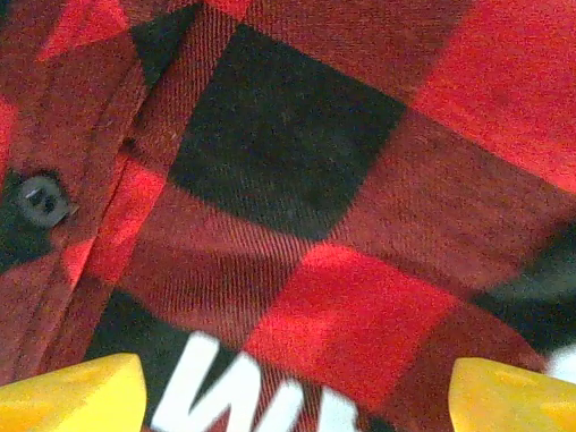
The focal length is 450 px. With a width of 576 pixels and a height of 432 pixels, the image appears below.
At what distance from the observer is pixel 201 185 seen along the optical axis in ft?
0.43

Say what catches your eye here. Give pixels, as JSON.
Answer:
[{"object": "white letters", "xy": [216, 396]}]

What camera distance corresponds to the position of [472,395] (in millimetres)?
82

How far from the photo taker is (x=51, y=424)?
6.4cm

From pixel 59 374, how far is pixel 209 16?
9.4cm

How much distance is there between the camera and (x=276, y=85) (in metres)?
0.12

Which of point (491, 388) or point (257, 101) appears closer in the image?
point (491, 388)

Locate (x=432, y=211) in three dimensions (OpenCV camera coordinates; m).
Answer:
(0.041, -0.001, 0.126)

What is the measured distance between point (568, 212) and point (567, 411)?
70 millimetres

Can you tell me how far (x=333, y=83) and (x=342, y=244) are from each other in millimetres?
46

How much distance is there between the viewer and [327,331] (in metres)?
0.14

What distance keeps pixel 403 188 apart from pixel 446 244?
2.1 cm

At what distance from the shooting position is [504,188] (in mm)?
123

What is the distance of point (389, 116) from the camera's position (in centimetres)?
12.3

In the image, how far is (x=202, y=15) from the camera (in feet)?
0.40

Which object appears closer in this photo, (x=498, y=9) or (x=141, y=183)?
(x=498, y=9)

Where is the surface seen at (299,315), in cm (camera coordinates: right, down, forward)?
(0.4, 3.0, 13.7)
